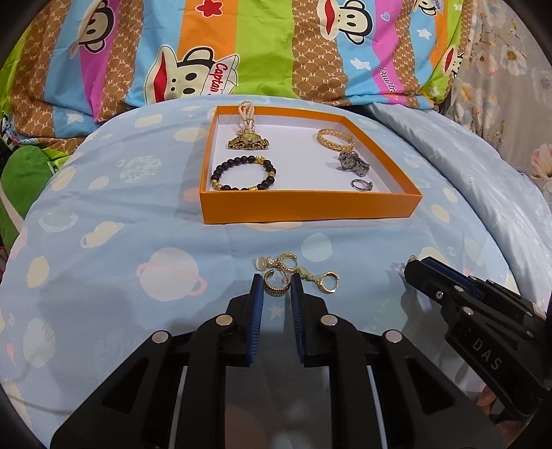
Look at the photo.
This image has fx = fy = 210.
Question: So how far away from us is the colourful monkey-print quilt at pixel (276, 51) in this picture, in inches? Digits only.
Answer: 14.9

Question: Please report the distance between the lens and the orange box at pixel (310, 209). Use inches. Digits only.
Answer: 6.3

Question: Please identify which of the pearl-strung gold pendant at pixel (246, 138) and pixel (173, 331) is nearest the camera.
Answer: pixel (173, 331)

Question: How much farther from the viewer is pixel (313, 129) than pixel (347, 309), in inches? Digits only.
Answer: 7.1

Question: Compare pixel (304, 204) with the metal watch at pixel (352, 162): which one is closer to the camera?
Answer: pixel (304, 204)

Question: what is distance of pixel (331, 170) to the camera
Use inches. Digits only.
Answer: 9.1

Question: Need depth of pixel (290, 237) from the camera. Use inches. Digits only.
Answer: 6.1

